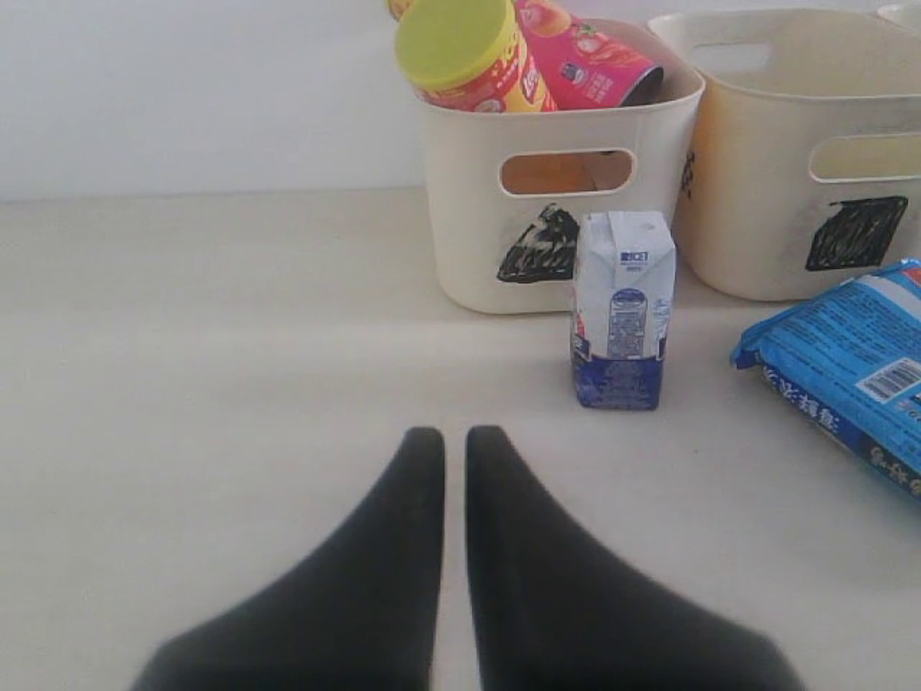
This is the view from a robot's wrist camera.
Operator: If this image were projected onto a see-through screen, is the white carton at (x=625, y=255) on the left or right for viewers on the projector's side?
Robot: Right
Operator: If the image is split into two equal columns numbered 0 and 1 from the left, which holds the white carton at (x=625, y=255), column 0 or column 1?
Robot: Column 1
